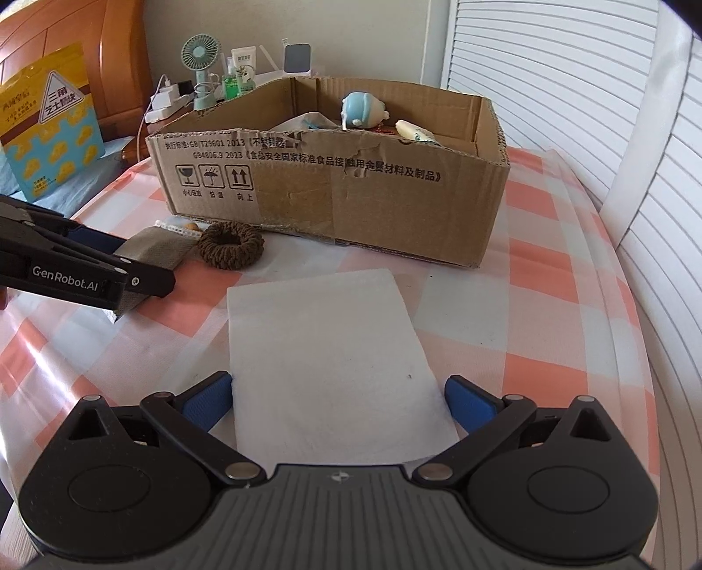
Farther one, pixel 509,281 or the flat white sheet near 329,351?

pixel 509,281

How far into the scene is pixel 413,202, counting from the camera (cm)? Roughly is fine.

~18 cm

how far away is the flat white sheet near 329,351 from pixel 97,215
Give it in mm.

~292 mm

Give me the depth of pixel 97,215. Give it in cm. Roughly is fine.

~26 cm

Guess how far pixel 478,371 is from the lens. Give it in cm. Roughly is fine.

~16 cm

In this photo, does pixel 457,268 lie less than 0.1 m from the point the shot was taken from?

no

